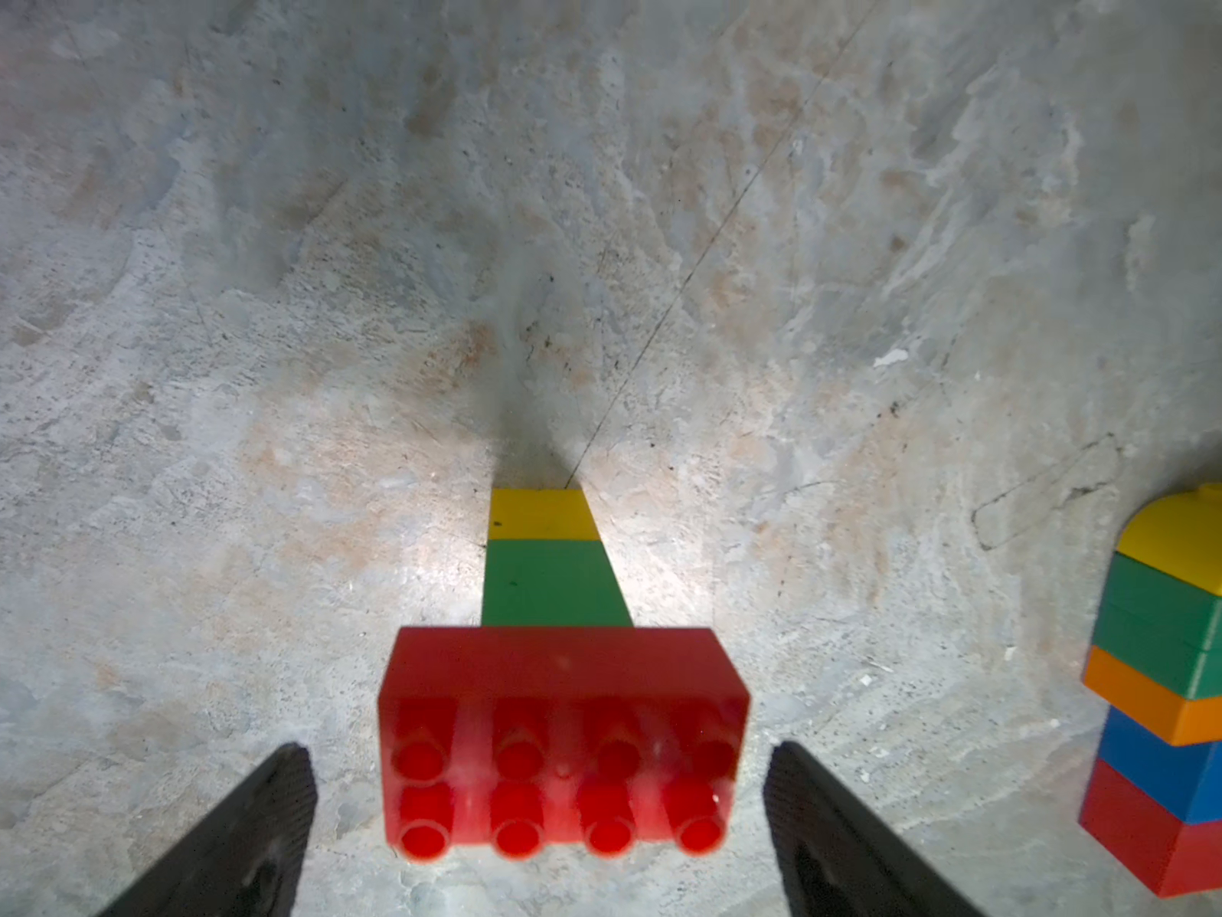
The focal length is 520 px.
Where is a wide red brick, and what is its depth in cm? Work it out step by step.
Pixel: (564, 740)
Endpoints: (380, 744), (741, 744)
Size in pixels = 741 − 380 = 361 px
Actual size ≈ 6.1 cm
Distance = focal length × actual size / size in pixels = 520 × 6.1 / 361 = 8.8 cm
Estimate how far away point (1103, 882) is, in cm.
25.3
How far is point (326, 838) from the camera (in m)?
0.220
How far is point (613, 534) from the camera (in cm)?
18.5
